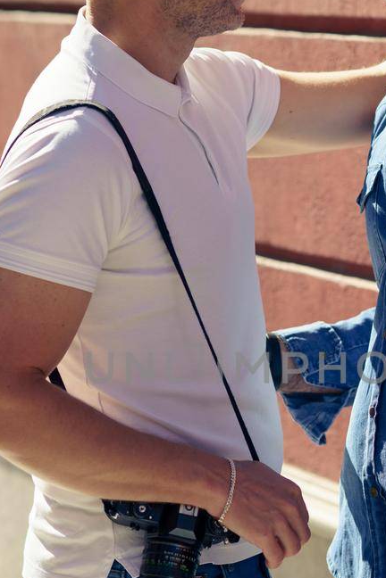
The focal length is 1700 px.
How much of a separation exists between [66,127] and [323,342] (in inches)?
30.6

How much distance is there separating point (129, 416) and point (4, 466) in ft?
7.53

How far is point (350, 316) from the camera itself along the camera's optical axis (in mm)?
3737

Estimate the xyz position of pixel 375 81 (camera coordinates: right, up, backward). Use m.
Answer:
(0.36, 0.41, -3.39)

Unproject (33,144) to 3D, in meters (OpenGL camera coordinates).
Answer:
(-0.25, 0.22, -2.66)

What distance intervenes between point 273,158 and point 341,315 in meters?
0.45

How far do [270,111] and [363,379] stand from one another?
629 mm

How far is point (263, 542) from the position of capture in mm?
2752

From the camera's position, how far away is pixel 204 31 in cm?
292

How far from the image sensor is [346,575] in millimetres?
2974

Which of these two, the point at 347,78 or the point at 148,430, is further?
the point at 347,78

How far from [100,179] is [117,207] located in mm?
55

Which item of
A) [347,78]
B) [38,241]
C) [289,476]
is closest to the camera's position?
[38,241]

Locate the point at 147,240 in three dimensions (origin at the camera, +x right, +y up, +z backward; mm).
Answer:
(-72, 78, -2759)

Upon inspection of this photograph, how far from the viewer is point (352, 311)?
12.2 ft

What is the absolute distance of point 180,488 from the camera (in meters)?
2.72

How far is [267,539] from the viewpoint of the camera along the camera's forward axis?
2.74m

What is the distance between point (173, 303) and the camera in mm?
2807

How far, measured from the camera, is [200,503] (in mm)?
2737

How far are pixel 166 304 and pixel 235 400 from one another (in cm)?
22

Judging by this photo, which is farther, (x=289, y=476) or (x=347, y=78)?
(x=289, y=476)

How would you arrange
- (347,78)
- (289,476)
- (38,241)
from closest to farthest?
(38,241) → (347,78) → (289,476)

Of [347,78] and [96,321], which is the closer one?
[96,321]
